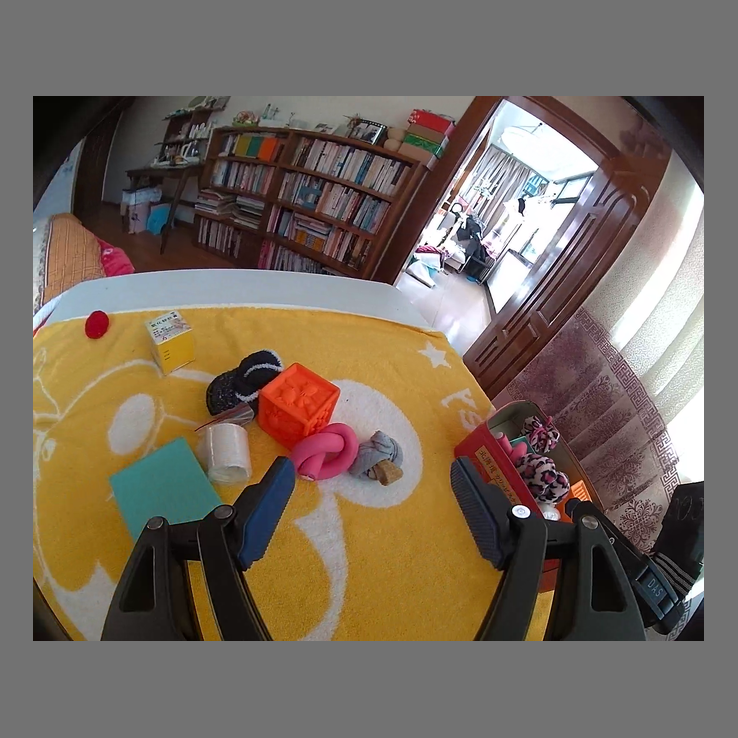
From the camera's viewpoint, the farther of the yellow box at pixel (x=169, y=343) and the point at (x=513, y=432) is the point at (x=513, y=432).
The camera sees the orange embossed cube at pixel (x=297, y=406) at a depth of 206 mm.
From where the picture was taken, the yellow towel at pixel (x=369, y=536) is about 199 mm away.
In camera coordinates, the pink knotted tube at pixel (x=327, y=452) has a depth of 220 mm.
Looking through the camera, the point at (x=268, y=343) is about 309 mm away.
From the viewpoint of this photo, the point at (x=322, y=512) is 200 mm away.
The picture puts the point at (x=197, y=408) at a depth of 212 mm.
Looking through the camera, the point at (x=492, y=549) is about 64 mm away.
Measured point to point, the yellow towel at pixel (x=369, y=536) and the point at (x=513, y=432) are 302 mm apart.
